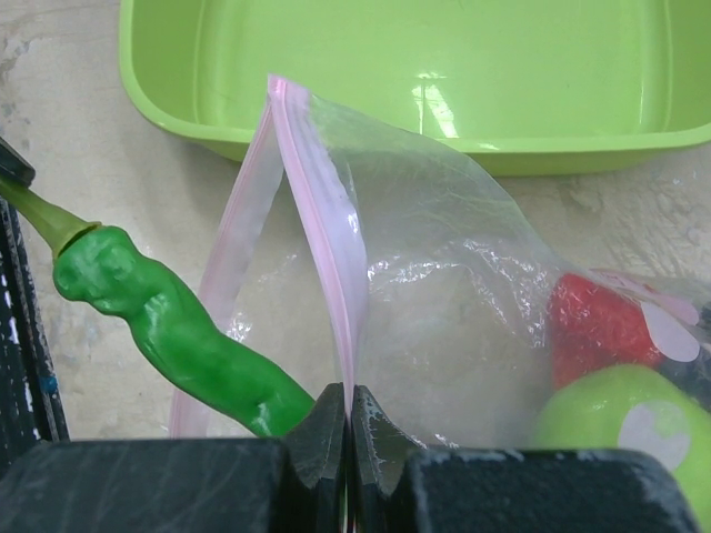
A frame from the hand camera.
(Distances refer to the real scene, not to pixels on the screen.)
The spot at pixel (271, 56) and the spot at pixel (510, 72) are 17.1 cm apart.
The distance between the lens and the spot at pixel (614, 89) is 32.7 cm.
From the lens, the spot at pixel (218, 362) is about 14.4 cm away.
